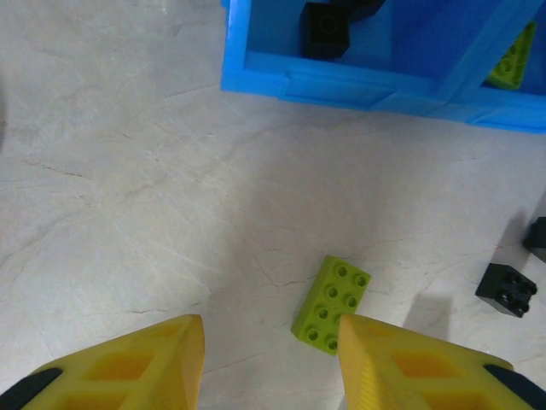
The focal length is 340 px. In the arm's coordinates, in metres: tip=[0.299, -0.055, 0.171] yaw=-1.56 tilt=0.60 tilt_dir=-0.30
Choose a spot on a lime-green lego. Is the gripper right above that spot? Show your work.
Lime-green lego: at (339, 284)
Where the gripper would land: (225, 278)
Gap right in the picture ≈ 0.080 m
Gap up in the picture ≈ -0.005 m
Picture right, in the arm's axes = (cos(yaw), sin(yaw)) = (cos(-1.56), sin(-1.56)) = (0.011, -1.000)
Picture up, in the arm's axes = (-sin(yaw), cos(yaw)) = (1.000, 0.011)
Move = gap right × picture right + gap up × picture up = 0.080 × (0.011, -1.000) + (-0.005) × (1.000, 0.011) = (-0.004, -0.080) m
New position = tip + move = (0.299, -0.055) + (-0.004, -0.080) = (0.295, -0.135) m
Distance to move = √((-0.004)² + (-0.080)²) = 0.080 m
Lined up (within 0.02 m)? 0.080 ≥ 0.02, so no
